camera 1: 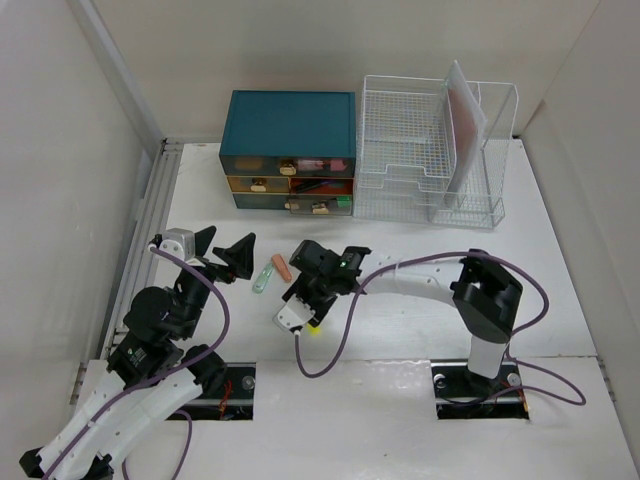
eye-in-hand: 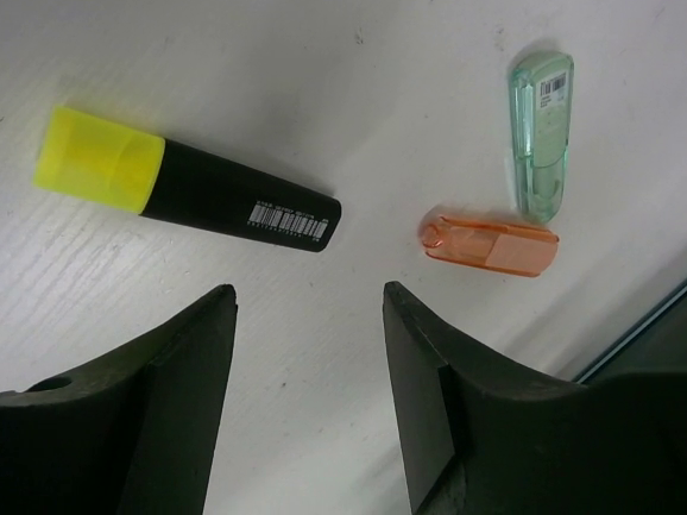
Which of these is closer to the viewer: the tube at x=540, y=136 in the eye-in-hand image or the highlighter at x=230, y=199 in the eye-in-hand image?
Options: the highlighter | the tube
the highlighter
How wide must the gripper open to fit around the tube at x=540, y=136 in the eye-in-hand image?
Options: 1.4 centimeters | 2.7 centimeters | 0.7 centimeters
2.7 centimeters
